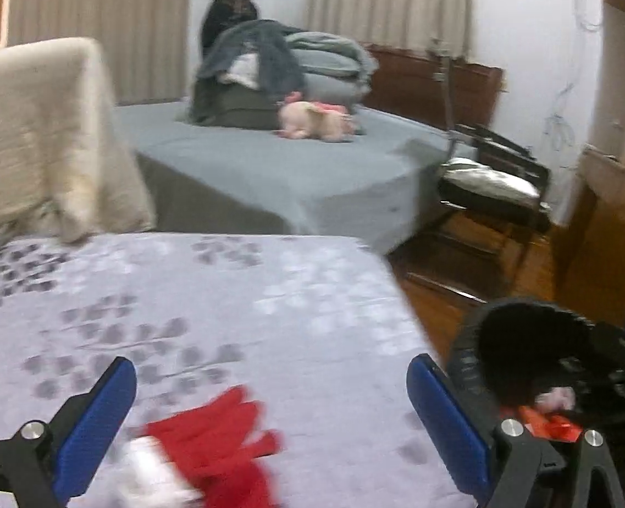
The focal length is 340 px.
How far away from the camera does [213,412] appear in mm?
224

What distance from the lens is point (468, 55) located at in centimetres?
191.8

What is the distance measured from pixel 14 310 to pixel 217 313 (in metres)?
0.24

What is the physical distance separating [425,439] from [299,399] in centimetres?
11.3

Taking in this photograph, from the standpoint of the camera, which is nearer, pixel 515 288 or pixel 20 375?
pixel 20 375

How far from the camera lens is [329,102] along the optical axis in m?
1.39

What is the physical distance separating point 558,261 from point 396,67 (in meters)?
1.80

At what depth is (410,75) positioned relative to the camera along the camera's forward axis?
223.3 cm

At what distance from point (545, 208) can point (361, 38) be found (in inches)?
82.23

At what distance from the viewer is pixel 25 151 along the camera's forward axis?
0.35 m

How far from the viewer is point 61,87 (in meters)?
0.34

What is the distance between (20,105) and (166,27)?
7.929 feet

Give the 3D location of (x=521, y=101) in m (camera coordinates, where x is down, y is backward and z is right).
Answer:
(-1.059, -1.864, 1.510)

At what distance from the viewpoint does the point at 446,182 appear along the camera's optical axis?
3.785ft

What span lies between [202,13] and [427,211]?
2.44 metres

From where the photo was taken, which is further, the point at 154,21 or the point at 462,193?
the point at 154,21

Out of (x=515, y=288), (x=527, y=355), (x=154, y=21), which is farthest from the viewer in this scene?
(x=154, y=21)

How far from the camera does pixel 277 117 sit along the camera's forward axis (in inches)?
53.24

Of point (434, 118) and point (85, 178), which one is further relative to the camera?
point (434, 118)

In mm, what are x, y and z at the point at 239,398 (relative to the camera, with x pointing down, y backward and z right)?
(114, -245, -56)

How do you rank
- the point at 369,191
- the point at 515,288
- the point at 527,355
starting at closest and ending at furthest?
the point at 527,355, the point at 369,191, the point at 515,288

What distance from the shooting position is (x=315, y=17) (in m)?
2.44

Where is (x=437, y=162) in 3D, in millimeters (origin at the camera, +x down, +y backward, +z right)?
(-402, -1385, 562)
